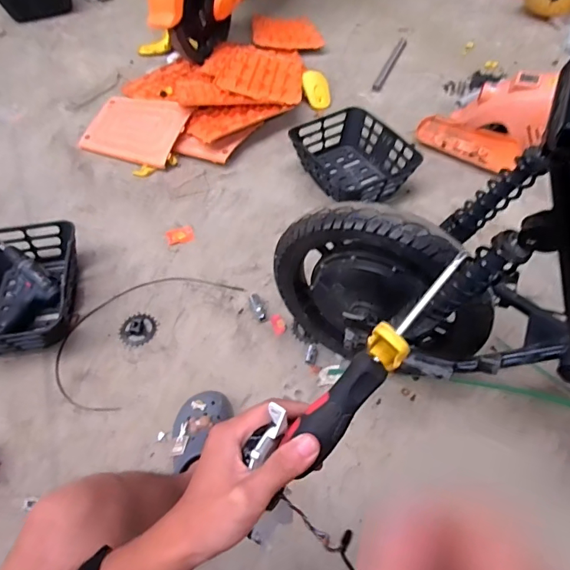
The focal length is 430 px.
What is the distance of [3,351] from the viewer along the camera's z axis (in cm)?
90.8

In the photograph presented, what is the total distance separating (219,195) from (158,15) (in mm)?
652

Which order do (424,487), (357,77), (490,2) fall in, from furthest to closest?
(490,2), (357,77), (424,487)

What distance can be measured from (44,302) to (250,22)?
4.658ft

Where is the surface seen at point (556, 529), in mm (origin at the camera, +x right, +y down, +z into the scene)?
(455, 411, 722)

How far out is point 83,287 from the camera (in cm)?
104.0

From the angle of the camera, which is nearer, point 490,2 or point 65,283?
point 65,283

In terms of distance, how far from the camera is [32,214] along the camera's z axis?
1.181 meters

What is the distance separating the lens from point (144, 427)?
0.833 meters

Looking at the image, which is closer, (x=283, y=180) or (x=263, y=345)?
(x=263, y=345)

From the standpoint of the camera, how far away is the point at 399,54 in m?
1.707

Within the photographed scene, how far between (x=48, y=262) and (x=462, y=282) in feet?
3.172

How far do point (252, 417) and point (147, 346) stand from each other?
0.696 metres

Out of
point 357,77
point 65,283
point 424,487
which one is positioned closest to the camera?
point 424,487

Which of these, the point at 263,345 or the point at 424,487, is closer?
the point at 424,487

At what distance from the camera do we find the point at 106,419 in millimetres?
845

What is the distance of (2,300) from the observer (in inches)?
40.11

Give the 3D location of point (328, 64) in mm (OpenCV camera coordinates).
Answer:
(165, -851, 1686)

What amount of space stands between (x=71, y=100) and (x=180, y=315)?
3.462ft

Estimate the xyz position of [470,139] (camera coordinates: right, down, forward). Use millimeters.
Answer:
(555, -436, 1316)

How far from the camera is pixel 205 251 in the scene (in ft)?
3.651

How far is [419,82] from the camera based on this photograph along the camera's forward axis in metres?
1.577

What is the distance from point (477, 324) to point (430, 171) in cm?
75.8
